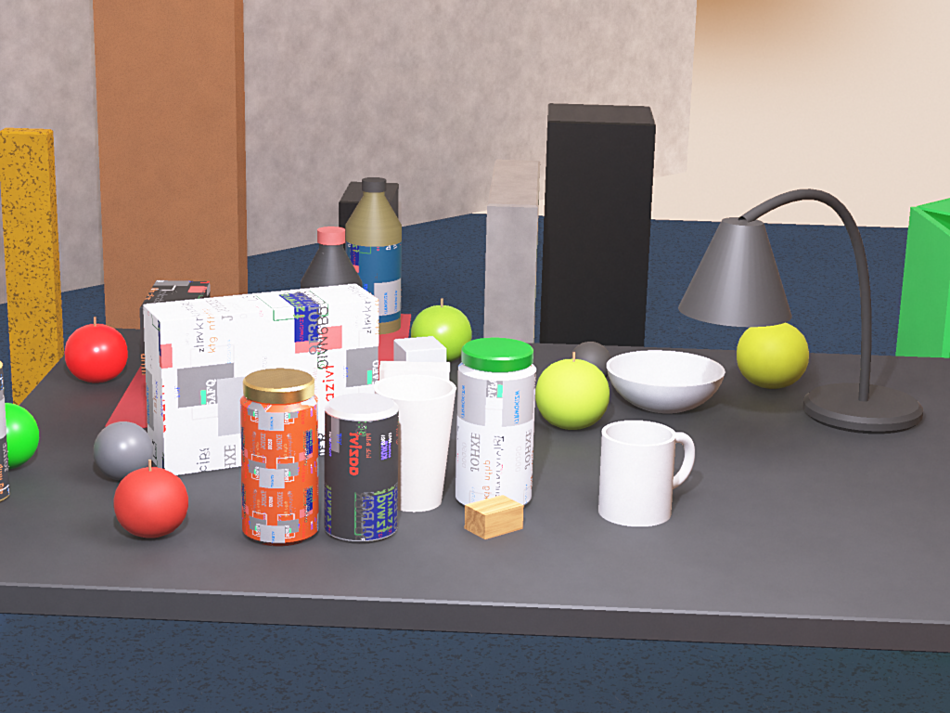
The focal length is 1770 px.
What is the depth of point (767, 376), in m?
1.99
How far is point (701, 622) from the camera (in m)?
1.46
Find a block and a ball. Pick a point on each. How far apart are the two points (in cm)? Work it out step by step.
Block: at (494, 516), depth ≈ 158.8 cm
Ball: at (122, 449), depth ≈ 167.2 cm
Difference across the image ≈ 35.4 cm
Depth difference = 167.2 - 158.8 = 8.4 cm
Total distance = √(difference across the image² + depth difference²) = √(35.4² + 8.4²) = 36.4 cm
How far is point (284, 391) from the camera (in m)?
1.52
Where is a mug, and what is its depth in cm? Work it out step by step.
Location: (640, 472)
Edges: (644, 525), (649, 422)
Span in the image = √((649 - 644)² + (525 - 422)²) = 103 px
Actual span ≈ 10.1 cm
Depth = focal length × actual span / span in the image = 1770 × 10.1 / 103 = 173.6 cm
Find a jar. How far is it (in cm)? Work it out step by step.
Location: (495, 421)
Edges: (494, 495), (497, 338)
Span in the image = √((497 - 494)² + (495 - 338)²) = 157 px
Actual span ≈ 14.6 cm
Depth = focal length × actual span / span in the image = 1770 × 14.6 / 157 = 164.6 cm
